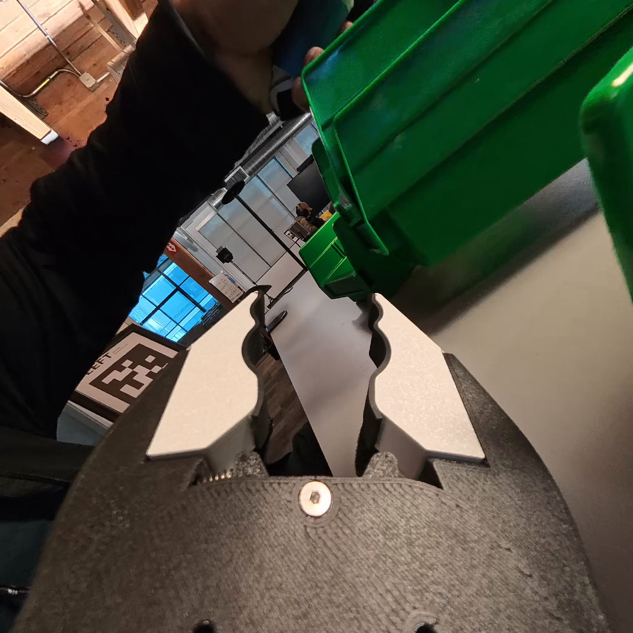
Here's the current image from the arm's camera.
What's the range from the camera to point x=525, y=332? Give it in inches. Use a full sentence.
Point x=525, y=332 sits 5.7 in from the camera.
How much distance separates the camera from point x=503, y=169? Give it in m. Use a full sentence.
The range from the camera to point x=503, y=169 is 0.153 m.
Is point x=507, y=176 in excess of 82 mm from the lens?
yep
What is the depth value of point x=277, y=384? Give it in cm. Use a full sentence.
Point x=277, y=384 has a depth from the camera of 285.8 cm.
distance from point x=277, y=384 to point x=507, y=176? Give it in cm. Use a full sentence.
A string stretched from point x=277, y=384 to point x=507, y=176 would measure 287.1 cm.
